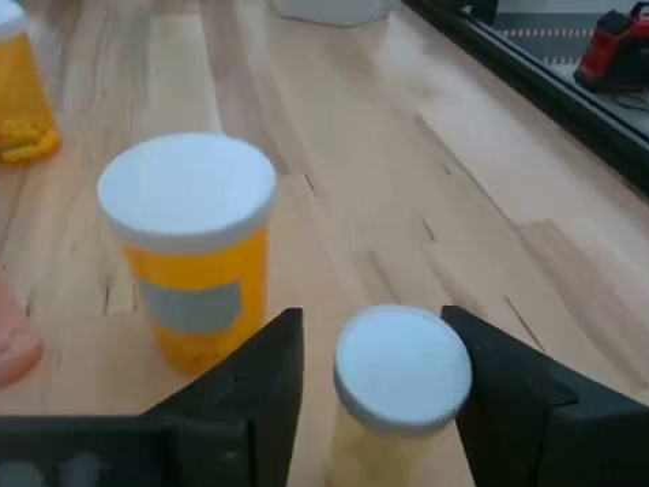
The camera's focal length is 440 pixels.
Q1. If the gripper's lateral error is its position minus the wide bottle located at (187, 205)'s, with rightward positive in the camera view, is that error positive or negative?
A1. positive

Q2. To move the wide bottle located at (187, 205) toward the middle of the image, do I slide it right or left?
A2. right

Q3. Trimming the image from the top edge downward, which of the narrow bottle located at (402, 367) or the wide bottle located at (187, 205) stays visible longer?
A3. the narrow bottle

